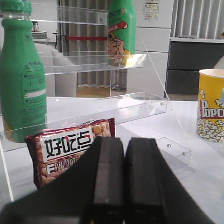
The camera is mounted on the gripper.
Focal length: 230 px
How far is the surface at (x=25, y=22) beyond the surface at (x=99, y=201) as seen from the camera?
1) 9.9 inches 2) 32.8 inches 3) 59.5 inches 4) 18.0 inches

1

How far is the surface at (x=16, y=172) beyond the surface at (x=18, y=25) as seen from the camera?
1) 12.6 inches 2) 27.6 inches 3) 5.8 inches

3

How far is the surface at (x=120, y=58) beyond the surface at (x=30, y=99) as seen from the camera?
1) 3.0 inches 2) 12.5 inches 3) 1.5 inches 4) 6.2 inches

4

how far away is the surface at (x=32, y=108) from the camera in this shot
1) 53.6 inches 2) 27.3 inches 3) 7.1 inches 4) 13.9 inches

4

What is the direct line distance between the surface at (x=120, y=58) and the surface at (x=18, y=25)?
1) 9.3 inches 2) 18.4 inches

1

